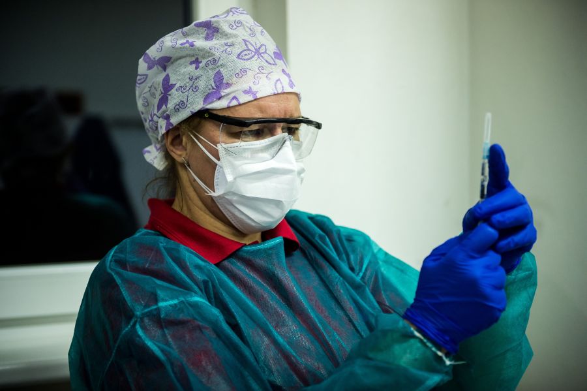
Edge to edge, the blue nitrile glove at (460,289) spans 10.3 centimeters.
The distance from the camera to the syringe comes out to 99.7 centimeters.
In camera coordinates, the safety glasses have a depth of 108.6 centimeters.
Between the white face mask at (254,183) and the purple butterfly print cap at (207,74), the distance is 15.6 centimeters.
